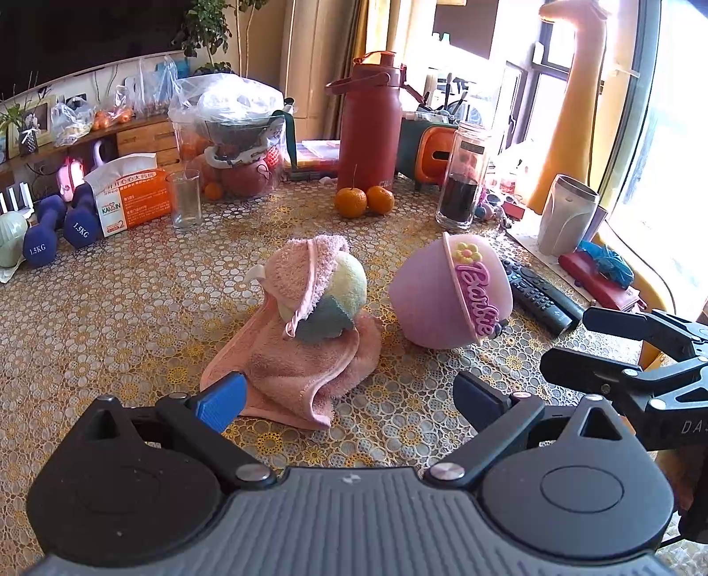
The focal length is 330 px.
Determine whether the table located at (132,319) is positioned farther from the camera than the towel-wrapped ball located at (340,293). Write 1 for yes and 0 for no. 1
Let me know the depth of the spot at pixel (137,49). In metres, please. 1.062 m.
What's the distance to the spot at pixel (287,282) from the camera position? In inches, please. 9.8 in.
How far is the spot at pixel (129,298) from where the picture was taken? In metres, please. 0.318 m.
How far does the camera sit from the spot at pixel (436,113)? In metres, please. 0.598 m.
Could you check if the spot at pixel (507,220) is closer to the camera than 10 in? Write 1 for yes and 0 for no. 0
